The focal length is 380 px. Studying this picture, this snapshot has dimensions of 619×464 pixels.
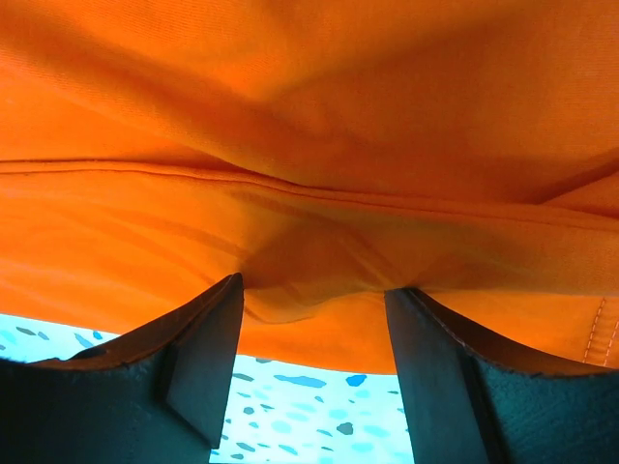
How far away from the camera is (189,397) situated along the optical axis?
87mm

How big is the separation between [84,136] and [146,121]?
0.035 metres

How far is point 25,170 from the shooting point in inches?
5.77

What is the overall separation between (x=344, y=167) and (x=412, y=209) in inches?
0.97

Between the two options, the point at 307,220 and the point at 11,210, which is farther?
the point at 11,210

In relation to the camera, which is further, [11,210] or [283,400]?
[283,400]

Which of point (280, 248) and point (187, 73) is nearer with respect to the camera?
point (187, 73)

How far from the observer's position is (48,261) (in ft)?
0.578

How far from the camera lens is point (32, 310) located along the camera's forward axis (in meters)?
0.216

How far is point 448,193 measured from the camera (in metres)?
0.118

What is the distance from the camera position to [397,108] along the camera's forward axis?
4.15 inches

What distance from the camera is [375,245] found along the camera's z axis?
13.3 centimetres

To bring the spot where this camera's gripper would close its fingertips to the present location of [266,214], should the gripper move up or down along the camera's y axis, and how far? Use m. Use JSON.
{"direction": "up", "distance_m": 0.026}

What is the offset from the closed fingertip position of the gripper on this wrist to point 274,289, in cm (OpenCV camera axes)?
(-1.6, 0.3, 0.3)

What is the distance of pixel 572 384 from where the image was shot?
0.044 meters

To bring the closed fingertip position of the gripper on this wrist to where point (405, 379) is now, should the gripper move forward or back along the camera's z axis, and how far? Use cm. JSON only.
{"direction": "back", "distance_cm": 3.2}

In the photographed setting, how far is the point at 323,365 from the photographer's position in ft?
0.619

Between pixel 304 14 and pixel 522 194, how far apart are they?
0.081 meters

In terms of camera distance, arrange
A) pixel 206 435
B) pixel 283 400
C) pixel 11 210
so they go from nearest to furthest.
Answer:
1. pixel 206 435
2. pixel 11 210
3. pixel 283 400

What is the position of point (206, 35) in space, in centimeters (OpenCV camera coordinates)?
(-3.0, -5.5, 10.2)

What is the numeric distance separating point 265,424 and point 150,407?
0.766 feet

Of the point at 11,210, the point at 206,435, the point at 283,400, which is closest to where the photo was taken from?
the point at 206,435

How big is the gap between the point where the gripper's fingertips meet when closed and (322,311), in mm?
23

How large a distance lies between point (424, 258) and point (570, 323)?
0.065 meters

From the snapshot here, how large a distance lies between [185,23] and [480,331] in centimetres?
11.0

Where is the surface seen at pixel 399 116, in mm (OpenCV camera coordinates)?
(23, -34, 107)

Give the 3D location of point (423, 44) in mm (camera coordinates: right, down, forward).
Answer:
(26, -48, 93)
